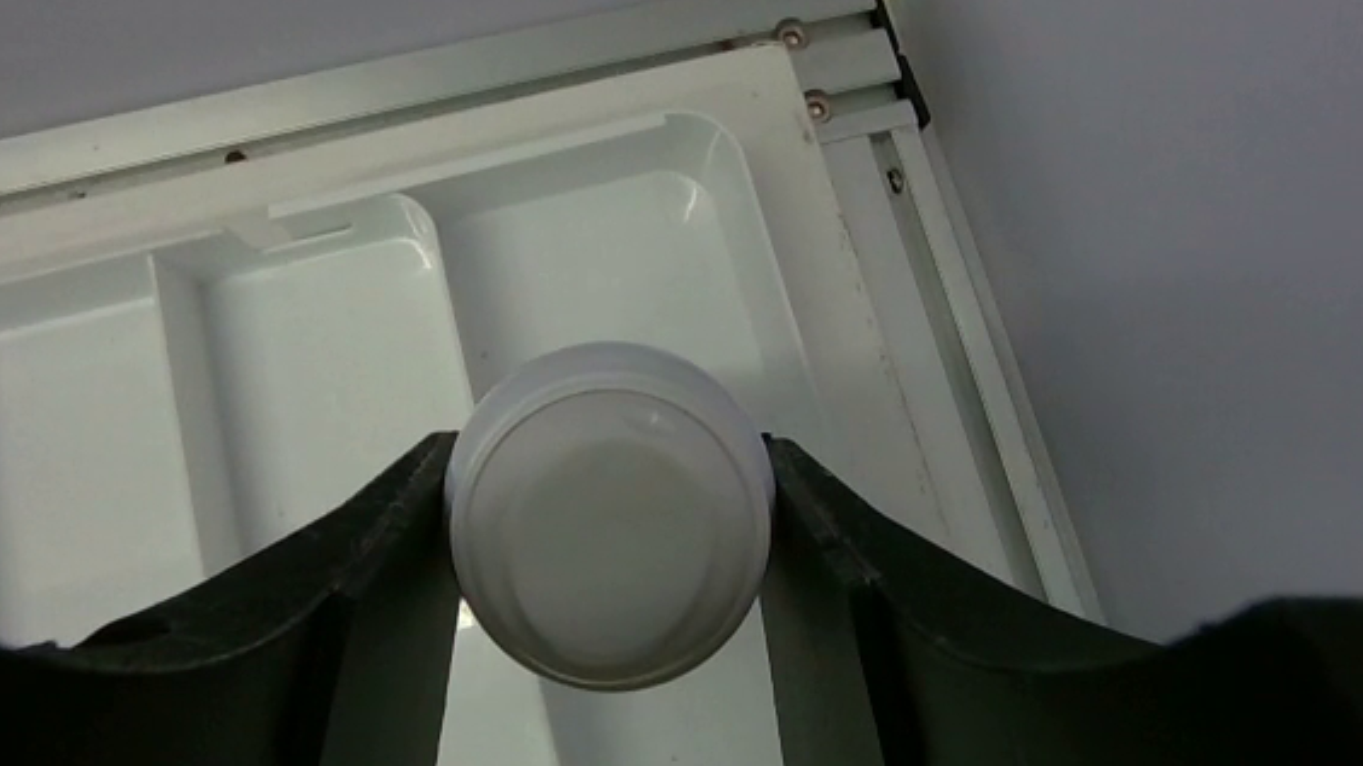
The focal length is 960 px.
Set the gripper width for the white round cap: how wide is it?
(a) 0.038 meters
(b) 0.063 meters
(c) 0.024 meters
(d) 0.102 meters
a
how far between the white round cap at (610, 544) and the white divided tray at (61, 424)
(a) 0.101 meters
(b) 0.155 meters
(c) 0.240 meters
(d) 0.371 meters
c
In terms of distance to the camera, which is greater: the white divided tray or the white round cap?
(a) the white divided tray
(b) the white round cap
a
